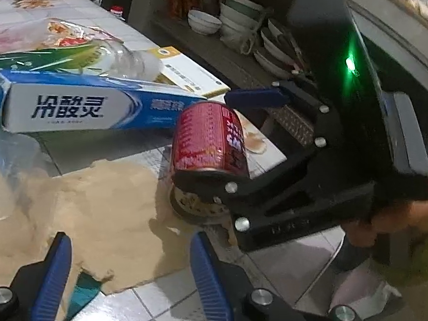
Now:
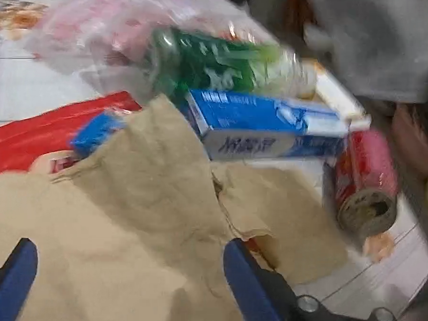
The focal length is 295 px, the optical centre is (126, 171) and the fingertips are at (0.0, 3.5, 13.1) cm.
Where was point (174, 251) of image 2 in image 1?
out of view
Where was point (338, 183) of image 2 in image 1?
[172, 171]
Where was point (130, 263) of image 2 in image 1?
out of view
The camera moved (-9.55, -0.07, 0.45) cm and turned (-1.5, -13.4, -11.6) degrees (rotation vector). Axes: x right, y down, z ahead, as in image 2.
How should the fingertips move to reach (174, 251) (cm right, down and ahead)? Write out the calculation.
In image 1: out of view, so can't triangulate
Depth ≈ 15.9 cm
Right of the camera ≈ 2.6 cm
Down from the camera ≈ 4.5 cm
Offset = (right, down, depth) - fingertips = (2.6, 4.5, 15.9) - (0.0, 3.5, 13.1) = (2.6, 1.0, 2.8) cm
Between the fingers? no
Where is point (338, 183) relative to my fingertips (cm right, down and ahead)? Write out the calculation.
In image 1: (172, 171)
Lens distortion: too large to triangulate
Depth ≈ 21.2 cm
Right of the camera ≈ 18.8 cm
Down from the camera ≈ 1.1 cm
Offset = (right, down, depth) - fingertips = (18.8, 1.1, 21.2) - (0.0, 3.5, 13.1) = (18.8, -2.4, 8.1) cm
Between the fingers? no
